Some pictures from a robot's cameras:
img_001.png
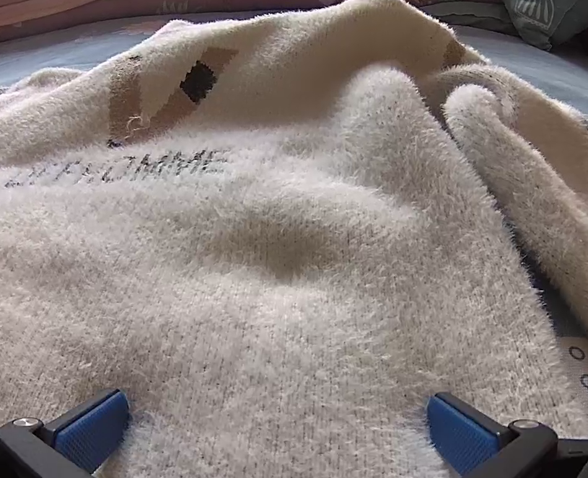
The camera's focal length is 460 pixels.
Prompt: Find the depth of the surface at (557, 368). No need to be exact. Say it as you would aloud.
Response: one hundred forty-one millimetres

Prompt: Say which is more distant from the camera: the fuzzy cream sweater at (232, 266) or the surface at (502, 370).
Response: the fuzzy cream sweater at (232, 266)

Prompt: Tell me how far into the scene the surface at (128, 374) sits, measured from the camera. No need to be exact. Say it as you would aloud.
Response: one hundred forty-five millimetres

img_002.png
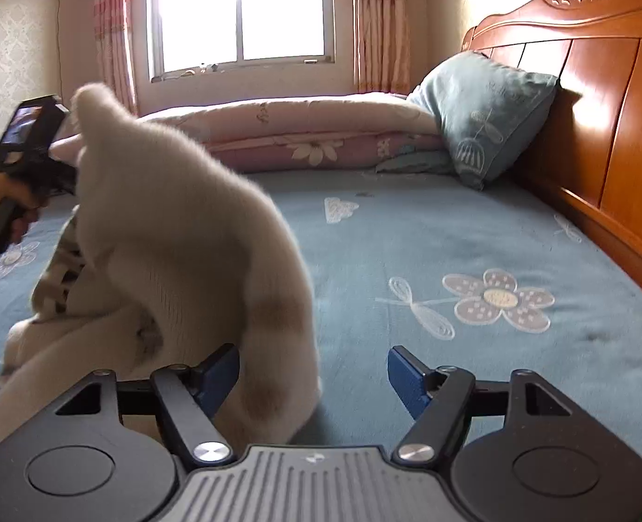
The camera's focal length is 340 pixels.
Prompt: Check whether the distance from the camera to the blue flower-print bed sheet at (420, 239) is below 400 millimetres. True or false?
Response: false

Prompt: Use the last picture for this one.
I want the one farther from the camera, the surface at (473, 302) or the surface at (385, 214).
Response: the surface at (385, 214)

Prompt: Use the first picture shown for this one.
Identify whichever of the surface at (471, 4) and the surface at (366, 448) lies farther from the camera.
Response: the surface at (471, 4)

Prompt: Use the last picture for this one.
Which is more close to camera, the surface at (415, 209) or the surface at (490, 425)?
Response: the surface at (490, 425)

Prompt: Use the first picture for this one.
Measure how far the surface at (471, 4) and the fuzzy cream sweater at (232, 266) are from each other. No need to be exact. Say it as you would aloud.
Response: nine hundred seventy-four millimetres

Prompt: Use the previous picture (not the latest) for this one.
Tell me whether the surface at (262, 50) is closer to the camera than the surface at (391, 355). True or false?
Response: false

